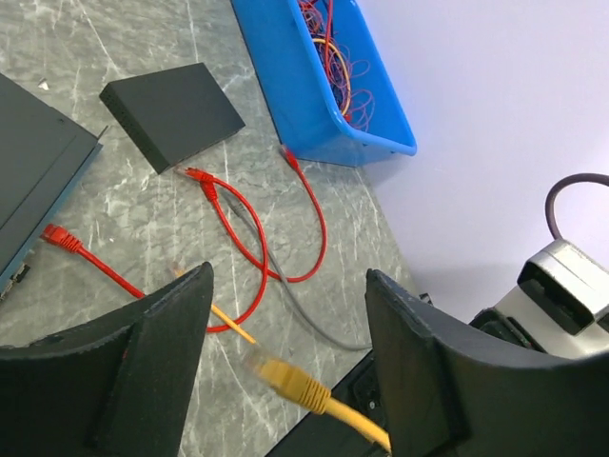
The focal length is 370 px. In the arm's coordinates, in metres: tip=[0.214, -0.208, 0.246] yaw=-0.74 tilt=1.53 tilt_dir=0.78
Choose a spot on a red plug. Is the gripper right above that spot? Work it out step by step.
Red plug: pixel (55, 235)
Going straight down, the gripper lands at: (68, 373)
Offset right in the picture: about -0.051 m
Offset up in the picture: about 0.089 m
Picture right, in the arm's axes = (cos(yaw), sin(yaw)) = (cos(-0.74), sin(-0.74)) = (0.738, -0.674)
Picture up, in the arm's axes = (-sin(yaw), cos(yaw)) = (0.674, 0.738)
Move = offset right * picture right + offset up * picture up = -0.051 * (0.738, -0.674) + 0.089 * (0.674, 0.738) = (0.022, 0.100) m
Target = tip + move = (0.214, -0.208) + (0.022, 0.100) = (0.236, -0.108) m
Distance to move = sqrt(0.022^2 + 0.100^2) = 0.102 m
Lined up (within 0.02 m)? 0.102 >= 0.02, so no
